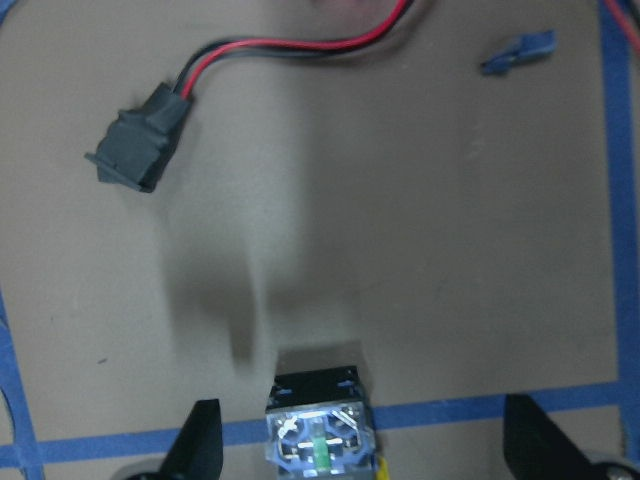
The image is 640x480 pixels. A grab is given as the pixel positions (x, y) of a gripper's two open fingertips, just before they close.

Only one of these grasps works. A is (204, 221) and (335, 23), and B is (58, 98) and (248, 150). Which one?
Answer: B

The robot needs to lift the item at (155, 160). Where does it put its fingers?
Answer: [[103, 92], [209, 153]]

